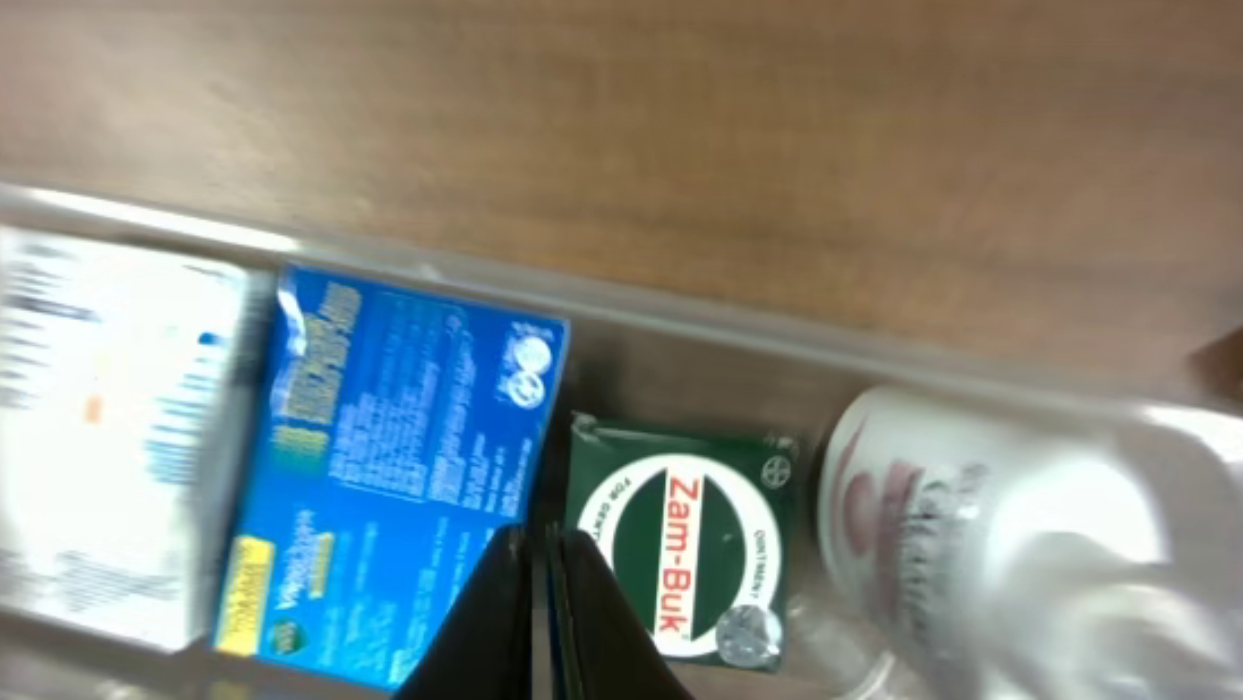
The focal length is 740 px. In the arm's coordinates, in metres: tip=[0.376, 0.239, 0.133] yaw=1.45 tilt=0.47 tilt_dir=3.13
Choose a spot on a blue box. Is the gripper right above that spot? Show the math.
Blue box: pixel (410, 390)
Going straight down, the gripper lands at: (579, 433)
Gap right in the image ≈ -0.047 m
Gap up in the image ≈ 0.010 m
Image right, in the arm's axes = (cos(yaw), sin(yaw)) = (cos(1.45), sin(1.45)) = (0.121, 0.993)
Image up, in the arm's axes = (-sin(yaw), cos(yaw)) = (-0.993, 0.121)
Move = gap right × image right + gap up × image up = -0.047 × (0.121, 0.993) + 0.010 × (-0.993, 0.121) = (-0.016, -0.045) m
New position = tip + move = (0.376, 0.239) + (-0.016, -0.045) = (0.360, 0.194) m
Distance to move = √((-0.016)² + (-0.045)²) = 0.048 m
Lined up (within 0.02 m)? 0.048 ≥ 0.02, so no
